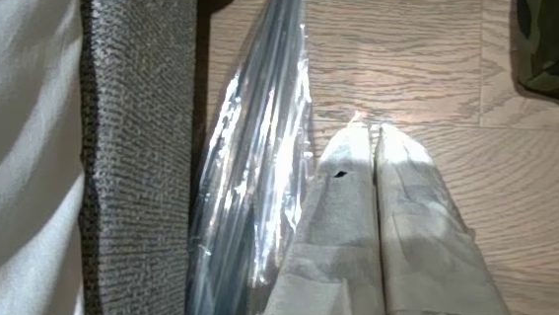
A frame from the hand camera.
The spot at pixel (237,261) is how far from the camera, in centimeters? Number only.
54.6
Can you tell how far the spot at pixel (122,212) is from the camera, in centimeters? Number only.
33.7
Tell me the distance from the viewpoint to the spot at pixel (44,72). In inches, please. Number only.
10.0
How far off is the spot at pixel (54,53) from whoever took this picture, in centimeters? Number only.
26.2
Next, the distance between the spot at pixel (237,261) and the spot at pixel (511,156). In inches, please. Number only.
11.0
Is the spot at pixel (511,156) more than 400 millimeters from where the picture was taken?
Yes
